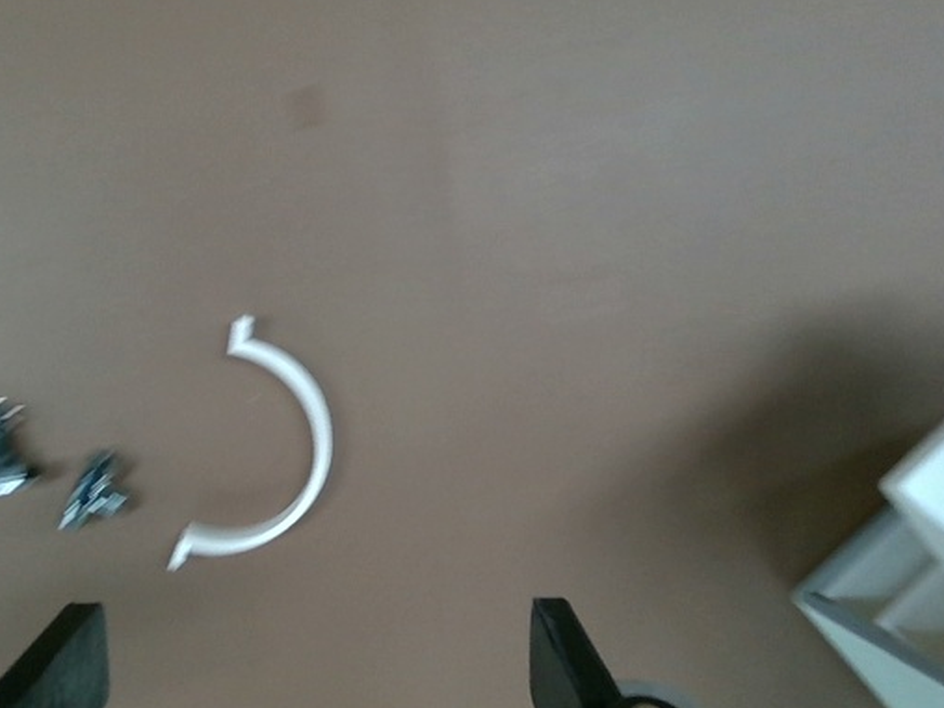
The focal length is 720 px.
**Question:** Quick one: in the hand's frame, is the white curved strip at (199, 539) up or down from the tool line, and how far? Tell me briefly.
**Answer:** Move the gripper 12.2cm down.

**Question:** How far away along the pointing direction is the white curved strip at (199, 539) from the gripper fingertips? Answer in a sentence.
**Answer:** The forward offset of the white curved strip at (199, 539) from the gripper's fingertips along the gripper's pointing direction is 37.9cm.

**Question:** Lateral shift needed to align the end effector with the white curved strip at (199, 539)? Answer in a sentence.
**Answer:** The left-right offset of the white curved strip at (199, 539) with respect to the end effector is 12.0cm to the left.

